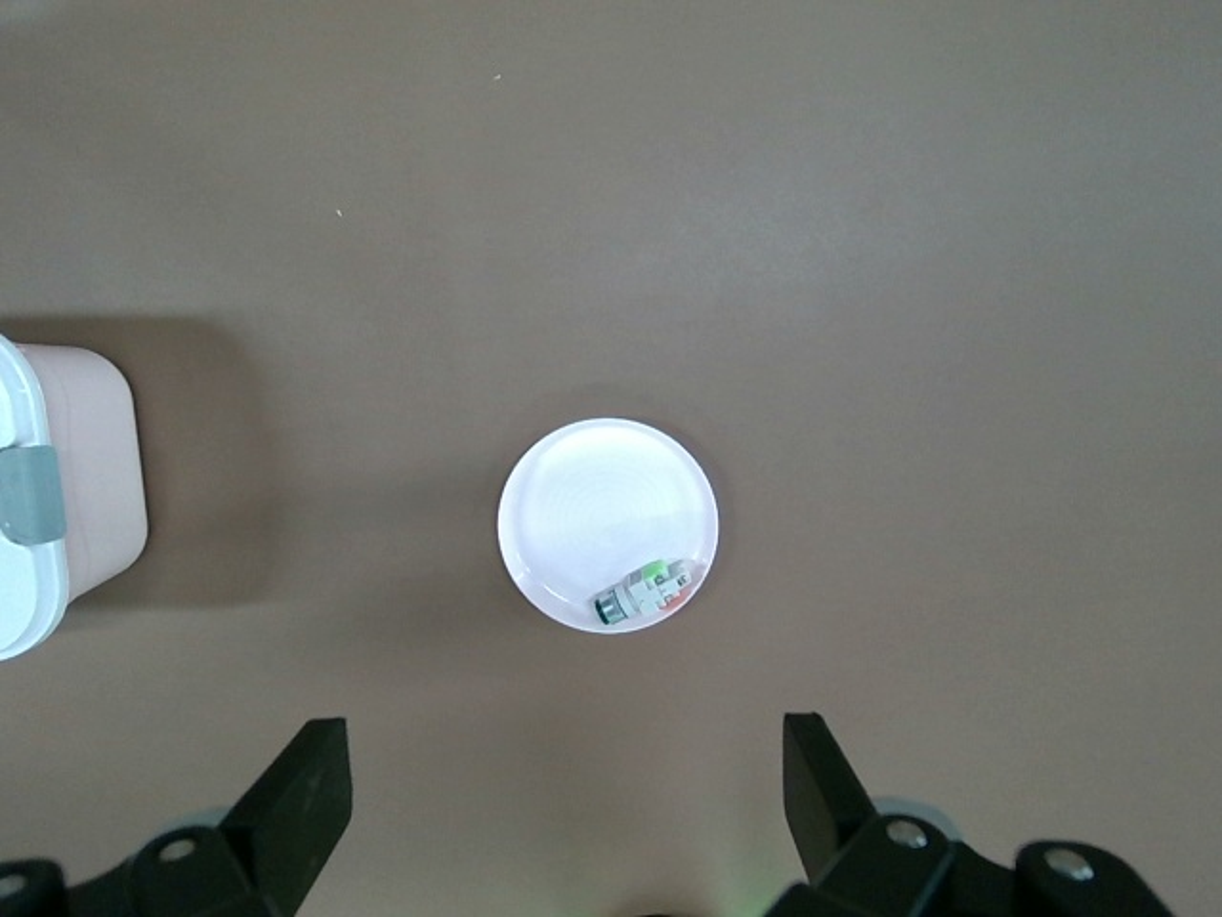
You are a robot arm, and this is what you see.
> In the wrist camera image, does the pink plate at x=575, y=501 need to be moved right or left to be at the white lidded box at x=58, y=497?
Left
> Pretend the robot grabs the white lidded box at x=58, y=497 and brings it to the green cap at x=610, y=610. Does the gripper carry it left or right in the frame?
Right
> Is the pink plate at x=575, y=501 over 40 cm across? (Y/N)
N
